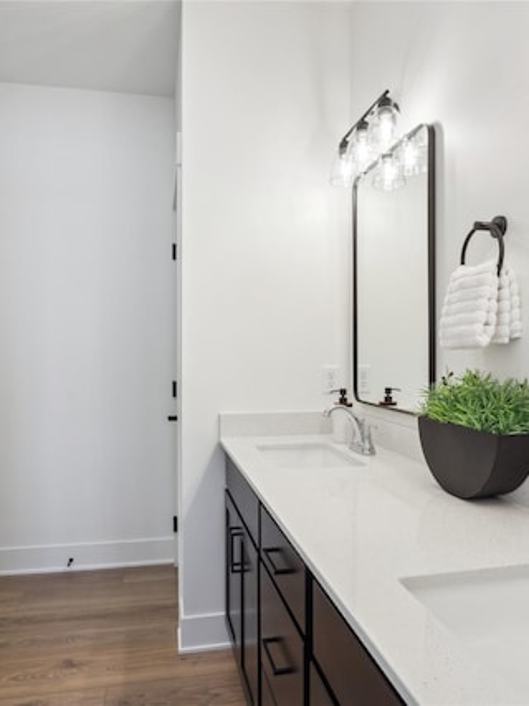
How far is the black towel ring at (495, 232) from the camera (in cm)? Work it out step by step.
Edges: (498, 215), (498, 275)
Real size: about 15.7 cm
Apparent size = 275 - 215 = 60 px
Focal length: about 530 px
Depth = focal length * real size / apparent size = 530 * 15.7 / 60 = 138.7 cm
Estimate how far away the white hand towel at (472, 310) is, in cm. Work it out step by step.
Edges: (471, 265), (467, 349)
Real size: about 21.7 cm
Apparent size = sqrt((471 - 467)^2 + (349 - 265)^2) = 84 px
Depth = focal length * real size / apparent size = 530 * 21.7 / 84 = 136.9 cm
